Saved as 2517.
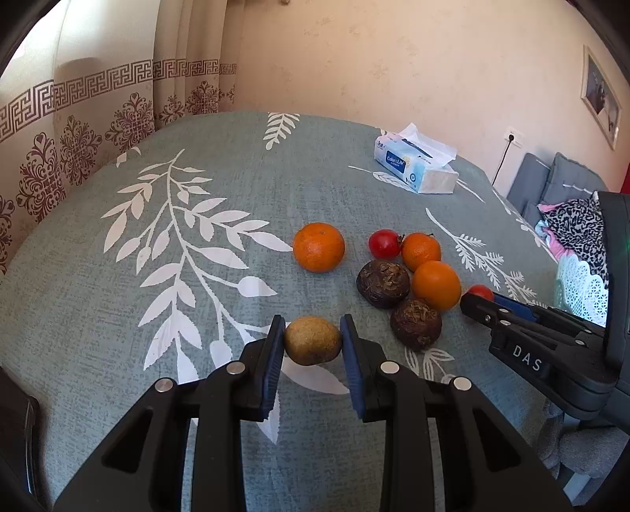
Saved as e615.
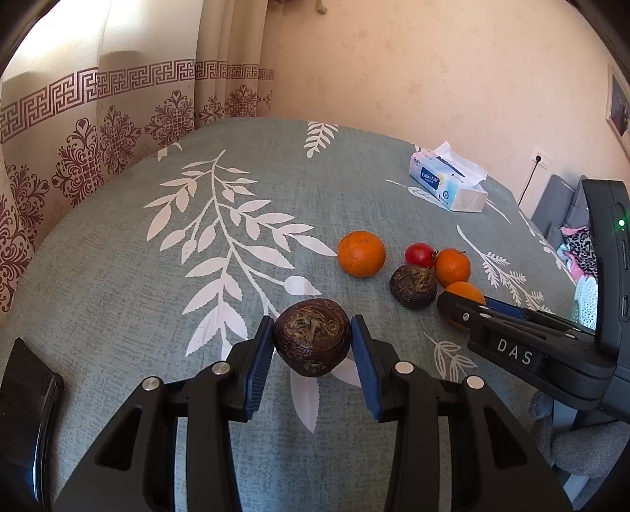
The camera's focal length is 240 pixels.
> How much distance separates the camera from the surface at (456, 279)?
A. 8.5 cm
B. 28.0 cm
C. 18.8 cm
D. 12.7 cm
C
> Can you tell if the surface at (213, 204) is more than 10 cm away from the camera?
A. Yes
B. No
A
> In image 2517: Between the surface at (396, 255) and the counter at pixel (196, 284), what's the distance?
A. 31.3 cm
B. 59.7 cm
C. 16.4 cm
C
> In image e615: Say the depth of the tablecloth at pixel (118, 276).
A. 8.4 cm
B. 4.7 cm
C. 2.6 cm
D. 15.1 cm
D
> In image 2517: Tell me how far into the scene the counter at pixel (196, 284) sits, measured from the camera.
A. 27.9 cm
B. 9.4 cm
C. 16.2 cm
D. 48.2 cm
C
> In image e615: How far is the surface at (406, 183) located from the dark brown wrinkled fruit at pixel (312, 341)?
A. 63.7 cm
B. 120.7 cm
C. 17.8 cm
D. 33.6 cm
D
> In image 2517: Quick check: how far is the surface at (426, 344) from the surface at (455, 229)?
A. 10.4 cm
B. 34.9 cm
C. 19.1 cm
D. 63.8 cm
C
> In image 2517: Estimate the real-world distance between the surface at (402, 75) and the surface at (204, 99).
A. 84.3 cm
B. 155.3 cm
A
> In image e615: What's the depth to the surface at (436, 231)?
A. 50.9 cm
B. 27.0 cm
B
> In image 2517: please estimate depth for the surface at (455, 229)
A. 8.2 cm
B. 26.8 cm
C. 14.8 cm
B
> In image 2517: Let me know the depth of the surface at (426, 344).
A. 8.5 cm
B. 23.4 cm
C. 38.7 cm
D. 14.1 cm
D
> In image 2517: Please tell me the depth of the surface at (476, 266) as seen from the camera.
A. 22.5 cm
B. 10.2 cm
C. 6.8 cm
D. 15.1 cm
A
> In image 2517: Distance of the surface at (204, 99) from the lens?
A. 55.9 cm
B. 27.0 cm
A
